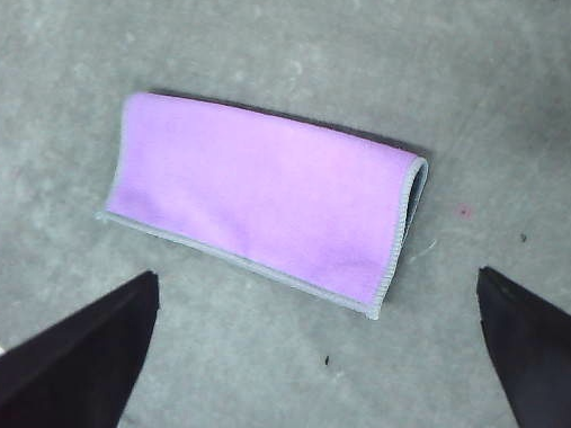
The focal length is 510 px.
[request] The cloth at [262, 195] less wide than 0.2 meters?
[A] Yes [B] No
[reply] A
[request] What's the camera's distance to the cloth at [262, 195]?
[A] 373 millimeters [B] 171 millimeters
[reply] A
